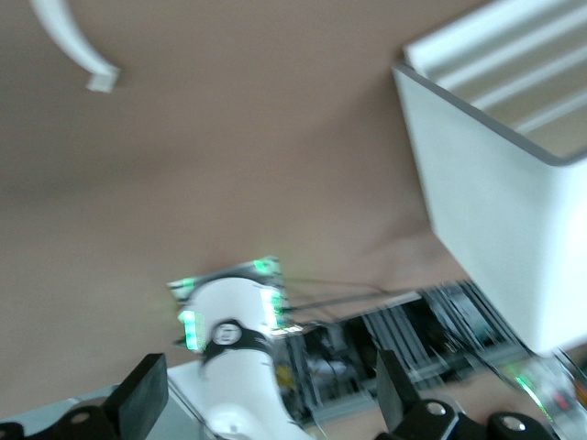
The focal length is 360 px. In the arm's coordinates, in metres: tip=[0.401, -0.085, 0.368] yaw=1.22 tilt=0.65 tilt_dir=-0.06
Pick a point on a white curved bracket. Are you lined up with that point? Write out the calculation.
White curved bracket: at (53, 14)
Going straight down, the gripper lands at: (223, 86)
Error right in the image ≈ -0.154 m
Error up in the image ≈ 0.091 m
Image right, in the arm's axes = (cos(yaw), sin(yaw)) = (cos(1.22), sin(1.22)) = (0.344, 0.939)
Image up, in the arm's axes = (-sin(yaw), cos(yaw)) = (-0.939, 0.344)
Move = error right * image right + error up * image up = -0.154 * (0.344, 0.939) + 0.091 * (-0.939, 0.344) = (-0.138, -0.113) m
Goal = tip + move = (0.401, -0.085) + (-0.138, -0.113) = (0.263, -0.198) m
Distance to move = sqrt((-0.138)^2 + (-0.113)^2) = 0.178 m
Lined up (within 0.02 m)? 0.178 >= 0.02, so no
